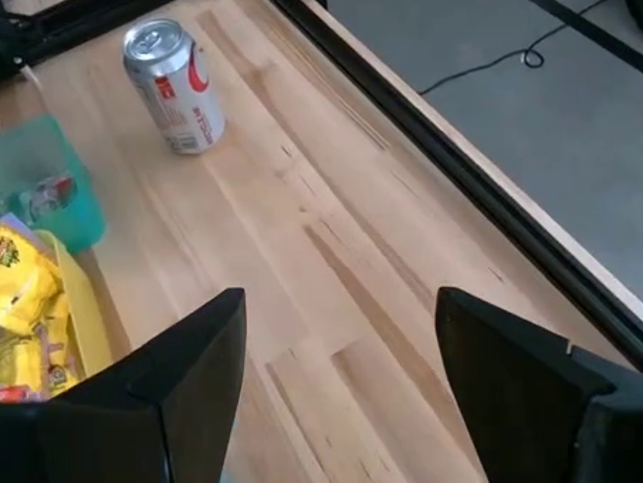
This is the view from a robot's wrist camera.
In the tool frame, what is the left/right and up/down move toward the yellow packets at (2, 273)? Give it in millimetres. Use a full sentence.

Aligning the claw with the yellow packets at (2, 273) in the tool frame takes 245 millimetres left and 101 millimetres down.

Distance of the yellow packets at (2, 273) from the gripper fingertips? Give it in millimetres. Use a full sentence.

The yellow packets at (2, 273) are located 345 millimetres from the end effector's fingertips.

